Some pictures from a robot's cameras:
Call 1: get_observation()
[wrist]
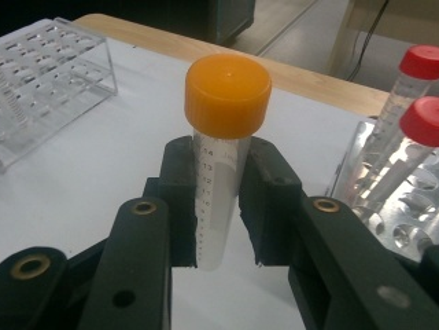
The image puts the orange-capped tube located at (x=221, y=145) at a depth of 8 centimetres.
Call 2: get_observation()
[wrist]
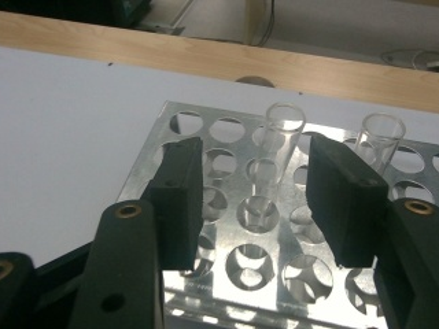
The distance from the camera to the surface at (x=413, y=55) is 153 centimetres.
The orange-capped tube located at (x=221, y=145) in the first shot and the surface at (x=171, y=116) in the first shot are 26 centimetres apart.
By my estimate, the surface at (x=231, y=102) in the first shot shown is 7 centimetres from the camera.
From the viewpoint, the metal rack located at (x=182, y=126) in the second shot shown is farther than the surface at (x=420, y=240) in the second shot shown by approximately 10 centimetres.
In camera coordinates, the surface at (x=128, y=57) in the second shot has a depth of 37 centimetres.
